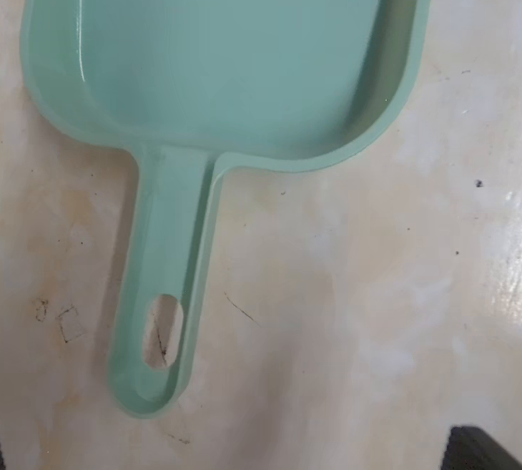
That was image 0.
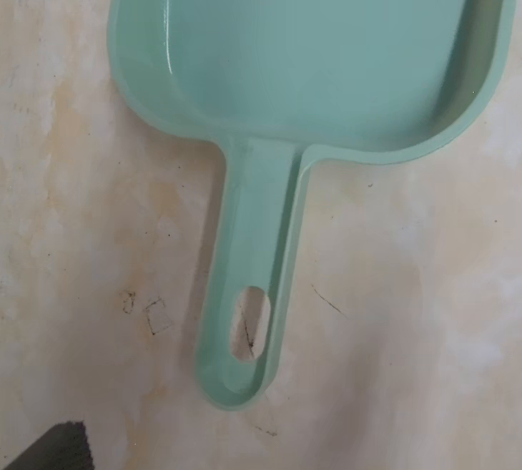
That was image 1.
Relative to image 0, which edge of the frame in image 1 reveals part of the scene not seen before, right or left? left
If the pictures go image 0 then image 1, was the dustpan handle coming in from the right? no
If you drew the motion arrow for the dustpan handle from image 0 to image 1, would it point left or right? right
